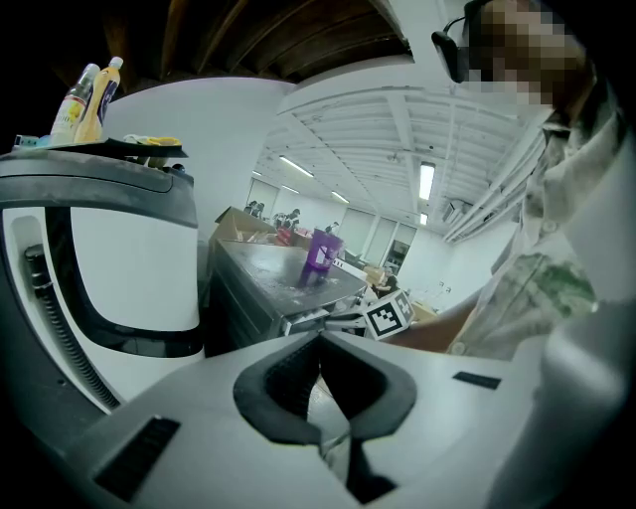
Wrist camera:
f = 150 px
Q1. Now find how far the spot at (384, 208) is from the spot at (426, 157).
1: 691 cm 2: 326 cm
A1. 2

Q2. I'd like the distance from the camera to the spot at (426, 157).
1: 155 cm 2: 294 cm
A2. 1

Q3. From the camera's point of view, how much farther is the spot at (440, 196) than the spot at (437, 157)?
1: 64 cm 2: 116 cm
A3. 2

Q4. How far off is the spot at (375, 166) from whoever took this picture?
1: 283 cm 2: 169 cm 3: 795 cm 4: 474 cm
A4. 1

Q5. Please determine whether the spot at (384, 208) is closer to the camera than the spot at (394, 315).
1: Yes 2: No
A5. 2

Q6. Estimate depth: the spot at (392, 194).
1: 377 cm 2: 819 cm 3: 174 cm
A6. 1

